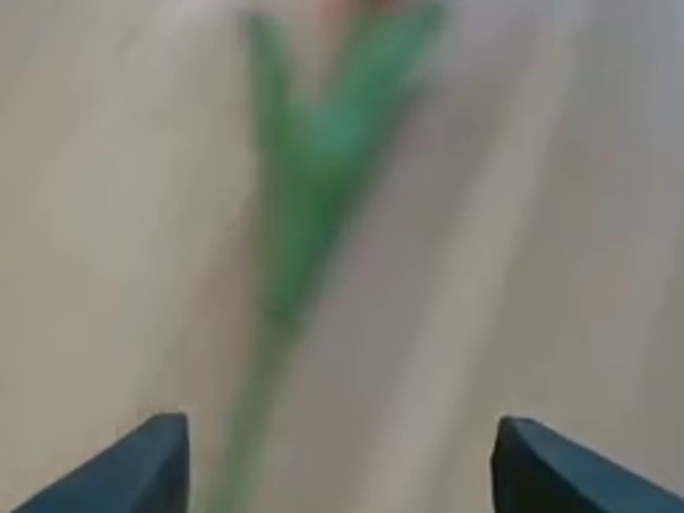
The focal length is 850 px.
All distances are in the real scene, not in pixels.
distance pixel (x=472, y=393) to pixel (x=561, y=177):
66 millimetres.
est. distance pixel (x=559, y=398) to pixel (x=390, y=361):
37 millimetres.
point-to-point distance pixel (x=135, y=53)–pixel (x=96, y=119):
26 millimetres.
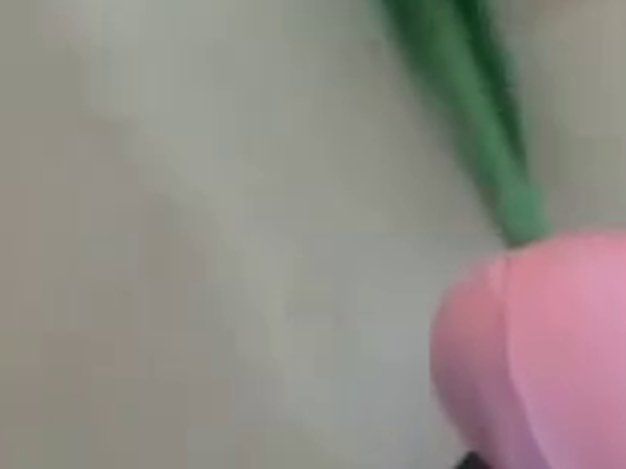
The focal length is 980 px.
distance pixel (x=388, y=231) to pixel (x=198, y=409):
32 millimetres.
est. distance pixel (x=582, y=13) to pixel (x=521, y=397):
55 millimetres.
point-to-point distance pixel (x=77, y=143)–pixel (x=92, y=228):
12 millimetres.
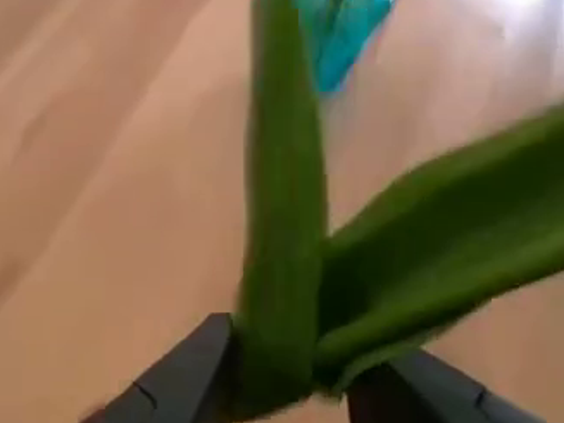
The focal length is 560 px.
distance pixel (x=57, y=97) to pixel (x=92, y=149):
50 millimetres.
est. distance pixel (x=14, y=170) to pixel (x=100, y=173):
56 millimetres.
point-to-point distance pixel (x=162, y=149)–pixel (x=76, y=73):
89 millimetres.
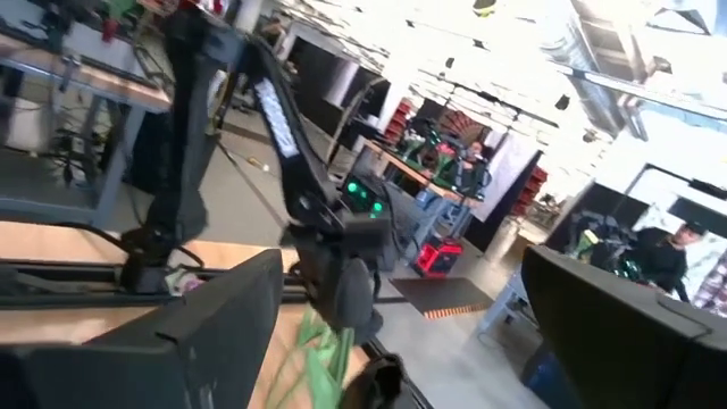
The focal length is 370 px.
distance pixel (x=259, y=222) to pixel (x=256, y=149):
1877 millimetres.
est. distance pixel (x=512, y=32) to pixel (x=587, y=166):
1839 millimetres.
point-to-point distance pixel (x=275, y=270)–pixel (x=51, y=128):
2791 millimetres.
